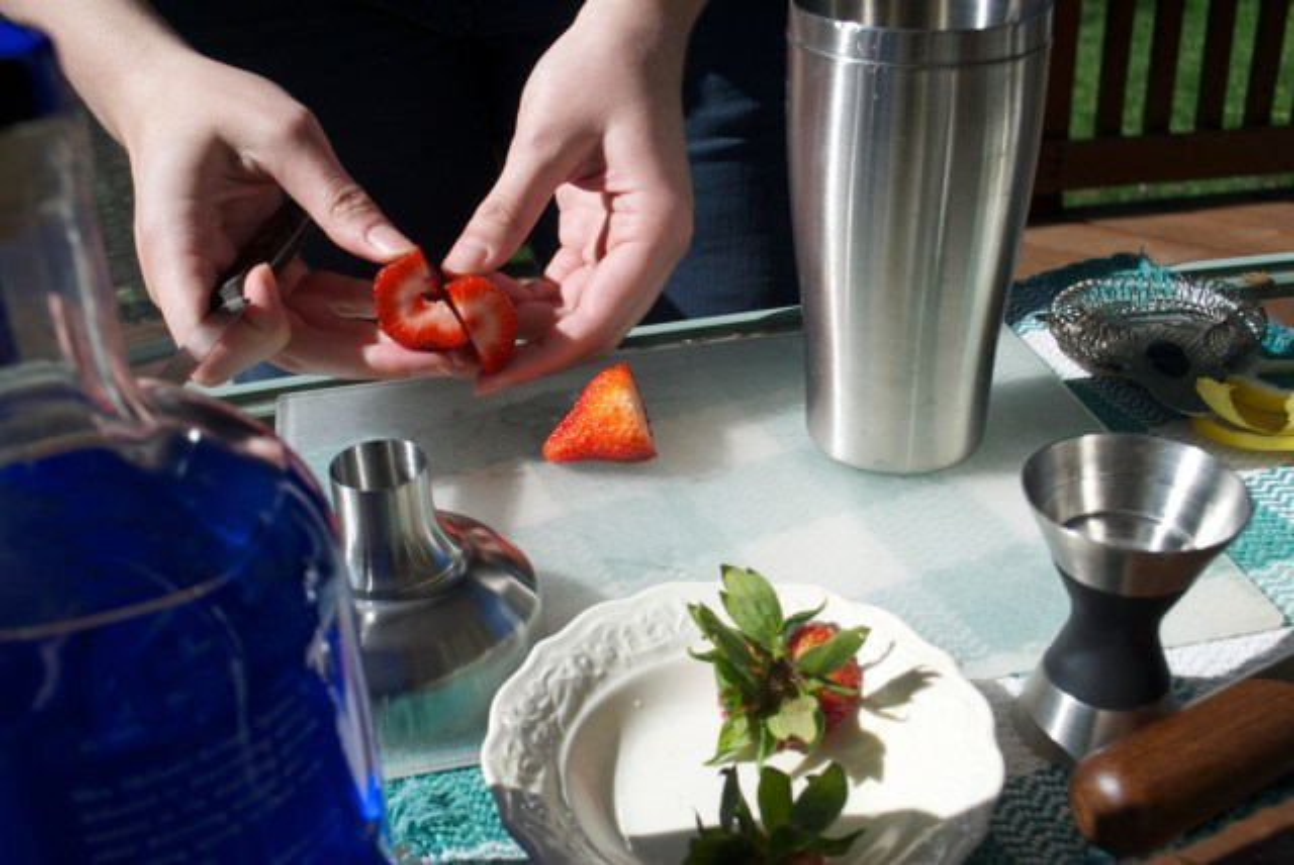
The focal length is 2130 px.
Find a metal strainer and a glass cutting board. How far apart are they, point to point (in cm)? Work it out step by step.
Metal strainer: pixel (1159, 332), depth ~ 79.3 cm
Glass cutting board: pixel (763, 498), depth ~ 75.0 cm
Offset in the image plane ~ 16.2 cm
Depth offset = 79.3 - 75.0 = 4.3 cm
Total distance = sqrt(offset in the image plane**2 + depth offset**2) = sqrt(16.2**2 + 4.3**2) = 16.8 cm
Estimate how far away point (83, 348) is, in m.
0.463
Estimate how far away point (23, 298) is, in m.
0.453
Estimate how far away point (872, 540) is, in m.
0.724
